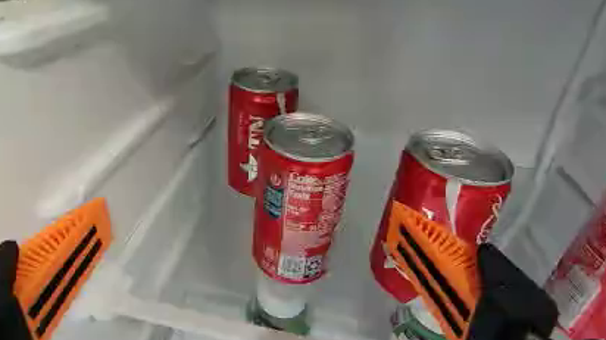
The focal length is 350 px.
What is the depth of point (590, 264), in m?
0.195
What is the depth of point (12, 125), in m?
0.152
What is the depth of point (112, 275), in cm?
23.5
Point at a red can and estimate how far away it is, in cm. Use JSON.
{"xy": [306, 155], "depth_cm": 19.0}
